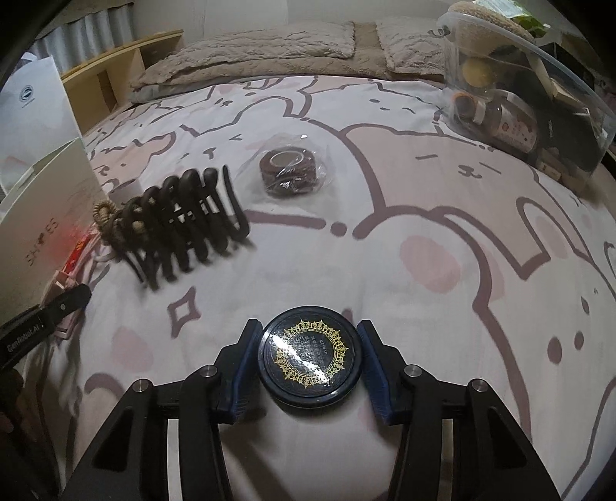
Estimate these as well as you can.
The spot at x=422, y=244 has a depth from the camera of 0.155 m.
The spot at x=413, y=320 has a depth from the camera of 0.123 m.
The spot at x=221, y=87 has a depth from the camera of 0.463 m.
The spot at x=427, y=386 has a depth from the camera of 0.065 m.
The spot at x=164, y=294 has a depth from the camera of 0.143 m.
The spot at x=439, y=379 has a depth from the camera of 0.100 m.
